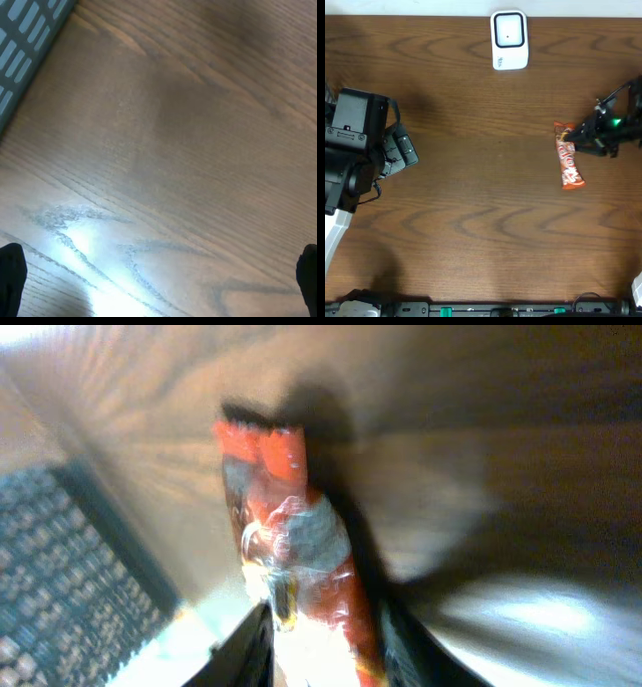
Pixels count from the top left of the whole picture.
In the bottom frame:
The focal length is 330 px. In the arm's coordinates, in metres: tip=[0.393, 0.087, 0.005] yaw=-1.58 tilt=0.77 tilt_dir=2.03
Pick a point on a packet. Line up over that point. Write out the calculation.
Packet: at (291, 527)
Where the gripper would land: (317, 624)
Offset right in the picture ≈ -0.014 m
Offset up in the picture ≈ 0.028 m
Picture right, in the arm's axes = (cos(yaw), sin(yaw)) = (cos(-1.58), sin(-1.58)) = (-0.009, -1.000)
Picture up, in the arm's axes = (-sin(yaw), cos(yaw)) = (1.000, -0.009)
Move = offset right × picture right + offset up × picture up = -0.014 × (-0.009, -1.000) + 0.028 × (1.000, -0.009) = (0.028, 0.014) m
Goal = tip + move = (0.393, 0.087) + (0.028, 0.014) = (0.421, 0.101) m
Distance to move = √(0.028² + 0.014²) = 0.031 m
Lined up before the move (within 0.02 m)? 0.031 ≥ 0.02, so no
